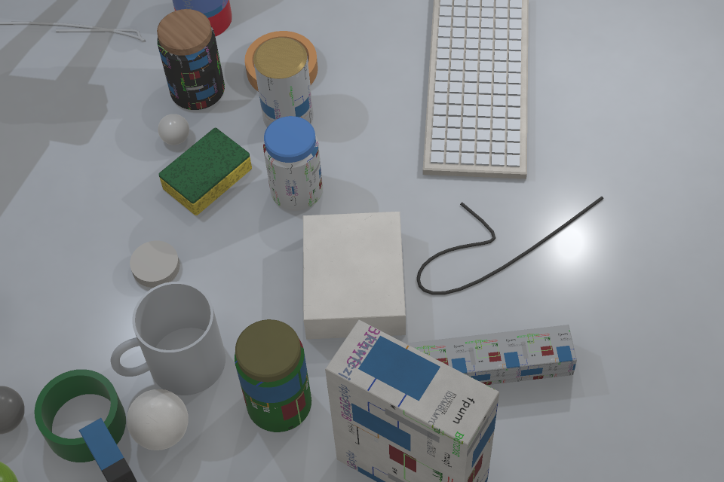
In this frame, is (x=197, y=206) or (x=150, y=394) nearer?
(x=150, y=394)

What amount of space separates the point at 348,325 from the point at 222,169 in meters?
0.272

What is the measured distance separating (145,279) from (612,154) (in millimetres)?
604

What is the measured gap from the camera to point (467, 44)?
1671 millimetres

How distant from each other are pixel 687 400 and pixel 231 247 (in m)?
0.567

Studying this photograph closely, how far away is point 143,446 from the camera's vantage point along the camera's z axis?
135.9 centimetres

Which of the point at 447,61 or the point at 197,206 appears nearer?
the point at 197,206

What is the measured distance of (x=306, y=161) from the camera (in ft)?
4.843

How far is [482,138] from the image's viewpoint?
1586 millimetres

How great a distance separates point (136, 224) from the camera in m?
1.554

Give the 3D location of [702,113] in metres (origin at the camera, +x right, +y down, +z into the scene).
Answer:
(0.440, -0.165, 1.617)

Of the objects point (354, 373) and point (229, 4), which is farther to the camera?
point (229, 4)

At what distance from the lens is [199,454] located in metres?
1.386

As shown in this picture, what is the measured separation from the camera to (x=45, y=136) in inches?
64.29

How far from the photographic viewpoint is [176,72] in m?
1.581

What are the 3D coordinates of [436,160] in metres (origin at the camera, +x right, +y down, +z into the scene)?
(0.093, -0.102, 1.570)

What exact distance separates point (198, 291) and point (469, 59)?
0.520 metres

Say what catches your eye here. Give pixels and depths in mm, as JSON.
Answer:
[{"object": "mug", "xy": [176, 328], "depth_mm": 1464}]
